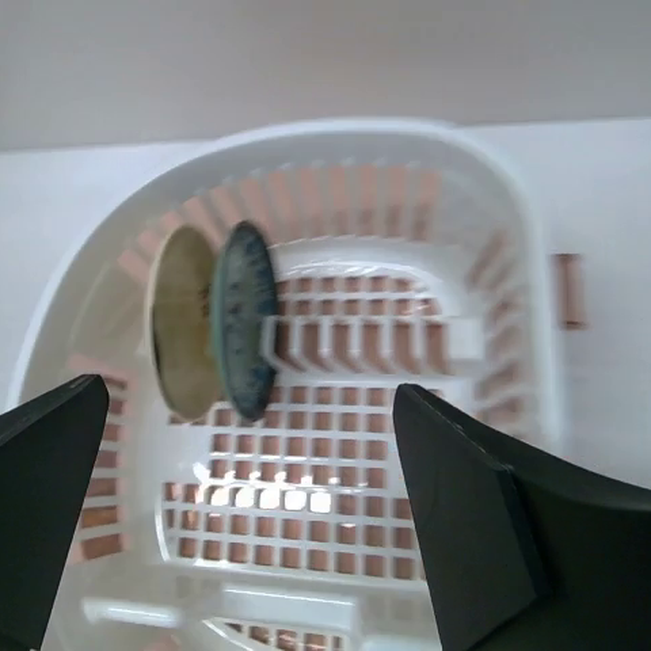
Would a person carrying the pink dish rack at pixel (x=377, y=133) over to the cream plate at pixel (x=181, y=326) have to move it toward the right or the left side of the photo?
Left.
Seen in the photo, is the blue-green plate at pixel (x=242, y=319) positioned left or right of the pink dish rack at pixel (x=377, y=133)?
Left.
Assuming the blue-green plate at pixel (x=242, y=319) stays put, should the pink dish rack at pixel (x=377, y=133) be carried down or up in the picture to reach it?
Down.
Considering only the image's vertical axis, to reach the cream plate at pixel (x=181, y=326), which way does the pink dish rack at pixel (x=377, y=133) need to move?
Down.
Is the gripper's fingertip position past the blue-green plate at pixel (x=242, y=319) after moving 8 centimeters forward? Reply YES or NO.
NO.
